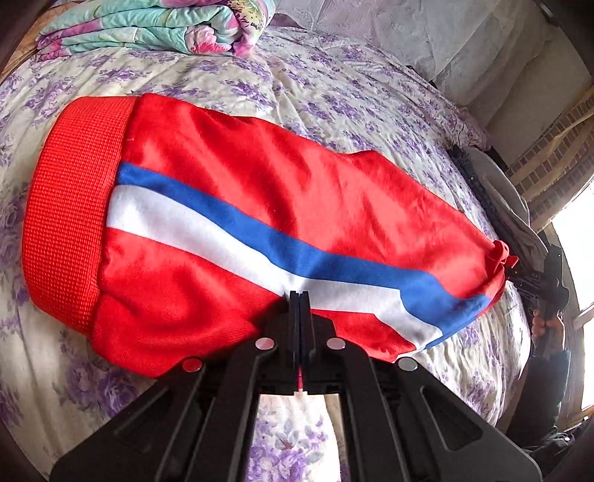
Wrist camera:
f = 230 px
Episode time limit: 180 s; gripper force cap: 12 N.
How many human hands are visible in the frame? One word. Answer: One
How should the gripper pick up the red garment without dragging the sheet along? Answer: Pinch a raised fold of the red fabric and lift straight up, keeping the fingertips clear of the sheet.
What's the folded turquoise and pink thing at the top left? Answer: A folded blanket or bedcover
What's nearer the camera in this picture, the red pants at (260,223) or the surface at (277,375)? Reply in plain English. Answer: Of the red pants at (260,223) and the surface at (277,375), the shallower in depth is the surface at (277,375).
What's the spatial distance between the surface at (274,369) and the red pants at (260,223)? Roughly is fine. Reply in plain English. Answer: The distance from the surface at (274,369) to the red pants at (260,223) is 7 centimeters.
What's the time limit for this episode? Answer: The episode time limit is 180 s.
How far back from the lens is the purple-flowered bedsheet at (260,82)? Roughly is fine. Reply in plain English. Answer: In camera coordinates, the purple-flowered bedsheet at (260,82) has a depth of 22 centimeters.
